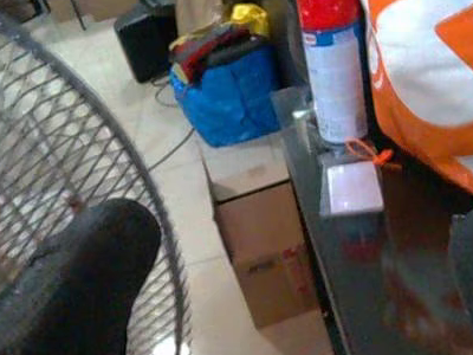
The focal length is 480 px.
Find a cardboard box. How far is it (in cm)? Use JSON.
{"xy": [260, 223], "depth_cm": 90.2}
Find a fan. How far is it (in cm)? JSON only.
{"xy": [39, 278], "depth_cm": 6.8}
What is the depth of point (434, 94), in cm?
36.2
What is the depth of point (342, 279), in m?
0.423
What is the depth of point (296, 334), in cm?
97.3
